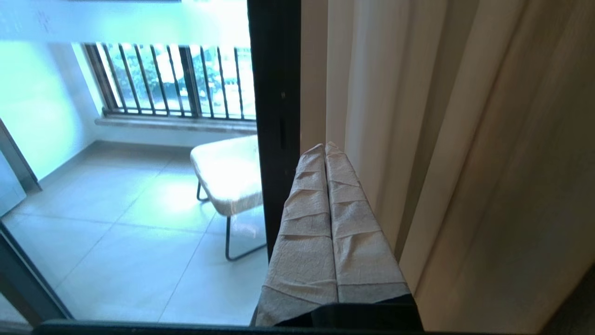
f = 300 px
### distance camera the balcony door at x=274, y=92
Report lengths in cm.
55.1 centimeters.

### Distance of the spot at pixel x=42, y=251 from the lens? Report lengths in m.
1.641 meters.

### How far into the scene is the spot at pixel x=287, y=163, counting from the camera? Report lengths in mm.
636 millimeters.

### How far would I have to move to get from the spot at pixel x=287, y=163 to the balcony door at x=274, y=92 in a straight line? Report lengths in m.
0.155 meters.

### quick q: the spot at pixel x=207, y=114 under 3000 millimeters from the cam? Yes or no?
Yes.

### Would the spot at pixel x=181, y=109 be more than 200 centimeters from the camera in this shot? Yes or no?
Yes.

